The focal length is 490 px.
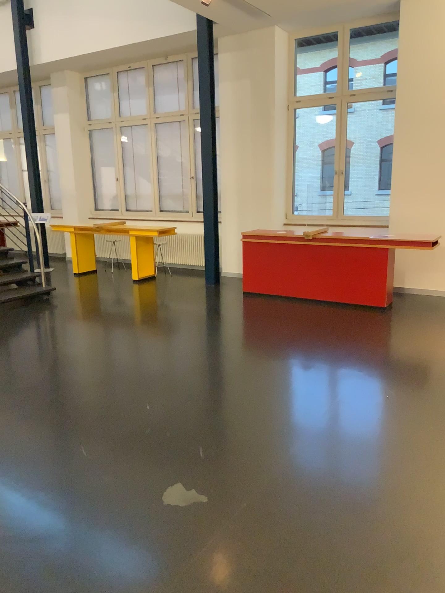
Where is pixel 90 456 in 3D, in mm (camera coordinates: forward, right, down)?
(2895, -770, 978)

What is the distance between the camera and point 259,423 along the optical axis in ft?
10.7

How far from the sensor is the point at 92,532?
7.40ft

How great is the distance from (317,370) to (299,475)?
1.56m

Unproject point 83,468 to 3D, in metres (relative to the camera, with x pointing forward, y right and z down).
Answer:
(2.78, -0.78, 1.00)

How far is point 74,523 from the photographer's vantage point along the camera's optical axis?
232 centimetres

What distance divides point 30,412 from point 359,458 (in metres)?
2.24

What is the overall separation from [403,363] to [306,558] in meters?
2.49

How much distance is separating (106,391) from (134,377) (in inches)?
13.0

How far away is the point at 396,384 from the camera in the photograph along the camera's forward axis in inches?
149

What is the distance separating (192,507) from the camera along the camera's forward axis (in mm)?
2432

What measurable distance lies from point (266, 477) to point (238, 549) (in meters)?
0.57

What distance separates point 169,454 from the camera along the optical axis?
2918 mm

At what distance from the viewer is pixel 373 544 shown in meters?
2.16

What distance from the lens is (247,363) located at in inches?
172

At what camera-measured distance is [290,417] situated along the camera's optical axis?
3.35m

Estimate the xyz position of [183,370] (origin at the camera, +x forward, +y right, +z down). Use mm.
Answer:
(4230, -330, 692)
